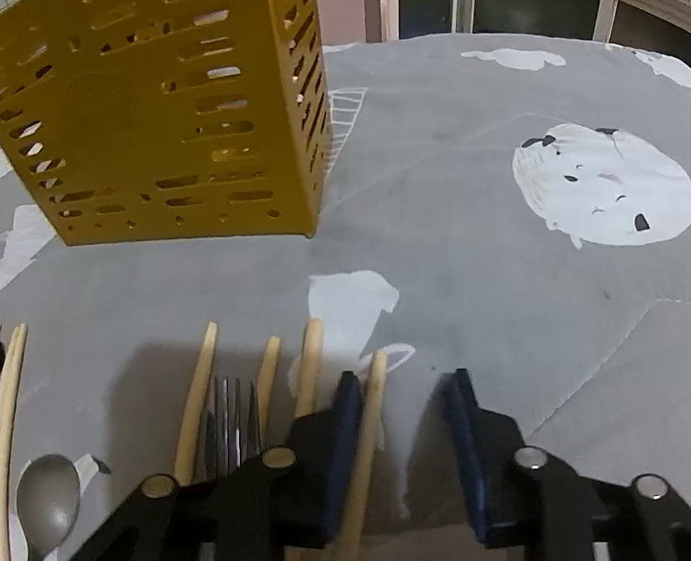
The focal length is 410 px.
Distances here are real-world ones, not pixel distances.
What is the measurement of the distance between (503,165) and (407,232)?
6.4 cm

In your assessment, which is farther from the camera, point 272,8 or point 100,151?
point 100,151

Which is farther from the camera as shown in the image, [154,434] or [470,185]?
[470,185]

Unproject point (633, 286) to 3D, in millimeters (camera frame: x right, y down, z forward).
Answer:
(114, 3, 133)

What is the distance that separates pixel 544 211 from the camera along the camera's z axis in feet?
0.527

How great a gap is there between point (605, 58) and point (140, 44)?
0.339m

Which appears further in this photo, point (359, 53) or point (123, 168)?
point (359, 53)

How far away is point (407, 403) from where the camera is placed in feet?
0.399

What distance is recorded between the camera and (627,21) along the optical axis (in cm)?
70.5

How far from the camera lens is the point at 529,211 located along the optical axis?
0.531 ft

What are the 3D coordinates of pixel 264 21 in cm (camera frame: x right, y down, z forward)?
(-2.6, -7.6, 10.2)

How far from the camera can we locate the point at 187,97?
0.122m

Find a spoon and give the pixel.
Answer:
[47, 497]

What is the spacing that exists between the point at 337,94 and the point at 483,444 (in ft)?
0.707

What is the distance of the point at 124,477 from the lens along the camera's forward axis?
11.4 cm

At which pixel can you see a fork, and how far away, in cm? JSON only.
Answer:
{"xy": [232, 424], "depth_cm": 12.4}

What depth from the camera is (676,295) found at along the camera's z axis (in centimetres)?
12.7

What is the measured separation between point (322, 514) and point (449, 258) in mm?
111

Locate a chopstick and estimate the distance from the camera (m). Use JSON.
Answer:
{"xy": [372, 410], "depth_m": 0.122}

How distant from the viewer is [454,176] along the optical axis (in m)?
0.179
